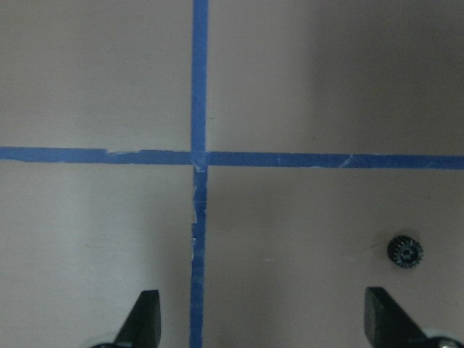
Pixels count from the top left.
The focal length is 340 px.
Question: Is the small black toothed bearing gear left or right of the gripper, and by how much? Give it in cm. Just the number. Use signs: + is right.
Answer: 11.1

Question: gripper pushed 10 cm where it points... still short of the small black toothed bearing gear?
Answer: no

